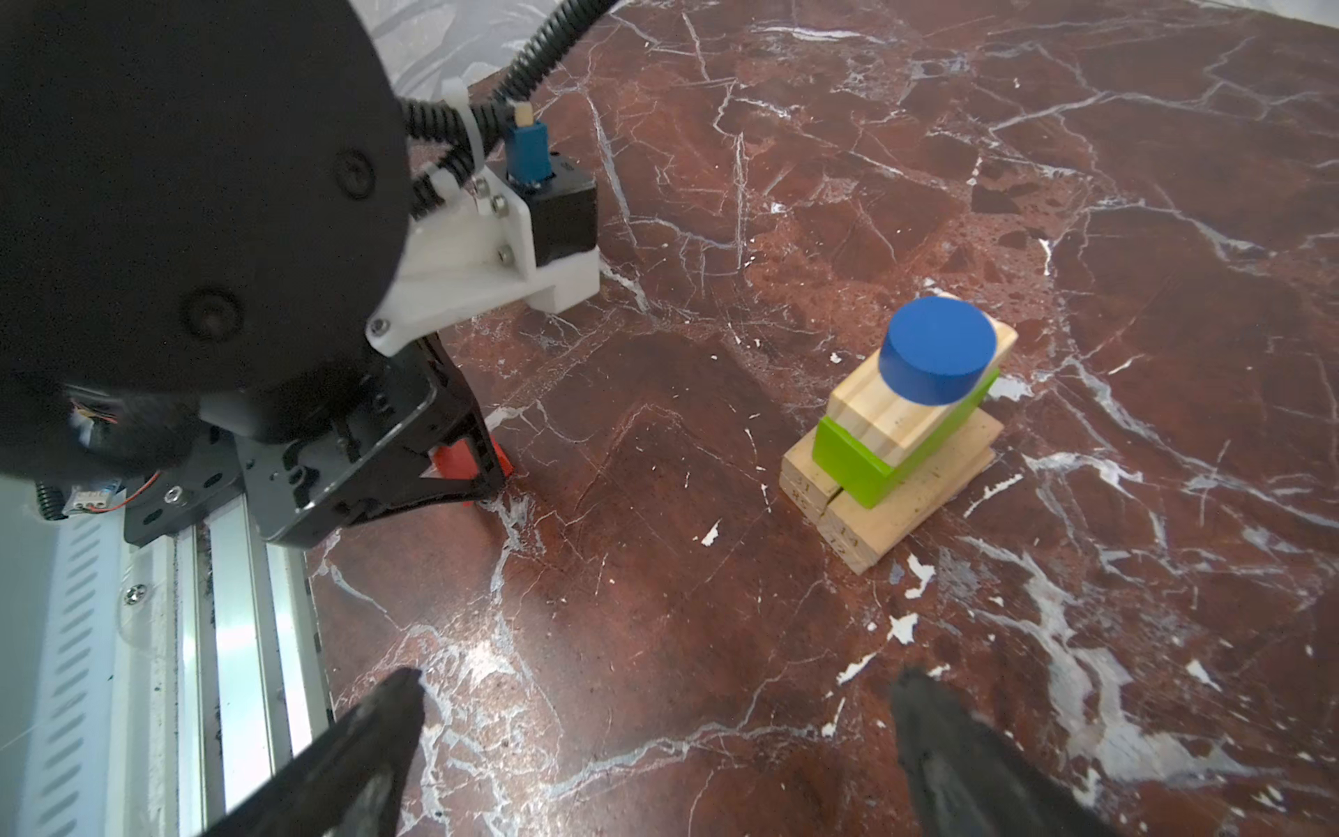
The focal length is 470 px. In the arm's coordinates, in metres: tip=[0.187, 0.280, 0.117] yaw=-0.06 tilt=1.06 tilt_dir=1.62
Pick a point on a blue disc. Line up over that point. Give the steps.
Blue disc: pixel (936, 358)
Where the gripper would land: (697, 722)
Error right in the picture ≈ 0.086 m
Error up in the picture ≈ 0.083 m
Picture right, in the arm's axes = (cos(yaw), sin(yaw)) = (cos(-0.06), sin(-0.06)) = (0.998, -0.060)
Picture up, in the arm's axes = (-sin(yaw), cos(yaw)) = (0.060, 0.998)
Move = error right · picture right + error up · picture up = 0.086 · (0.998, -0.060) + 0.083 · (0.060, 0.998) = (0.091, 0.078) m
Goal = tip + move = (0.187, 0.280) + (0.091, 0.078) = (0.278, 0.358) m
Distance to move = √(0.091² + 0.078²) = 0.120 m
Already lined up (within 0.02 m)? 0.120 ≥ 0.02, so no
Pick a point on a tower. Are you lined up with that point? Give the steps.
Tower: pixel (895, 508)
Where the gripper would land: (697, 722)
Error right in the picture ≈ 0.083 m
Error up in the picture ≈ 0.064 m
Picture right, in the arm's axes = (cos(yaw), sin(yaw)) = (cos(-0.06), sin(-0.06)) = (0.998, -0.060)
Picture up, in the arm's axes = (-sin(yaw), cos(yaw)) = (0.060, 0.998)
Move = error right · picture right + error up · picture up = 0.083 · (0.998, -0.060) + 0.064 · (0.060, 0.998) = (0.087, 0.059) m
Goal = tip + move = (0.187, 0.280) + (0.087, 0.059) = (0.274, 0.339) m
Distance to move = √(0.087² + 0.059²) = 0.105 m
Lined up (within 0.02 m)? 0.105 ≥ 0.02, so no
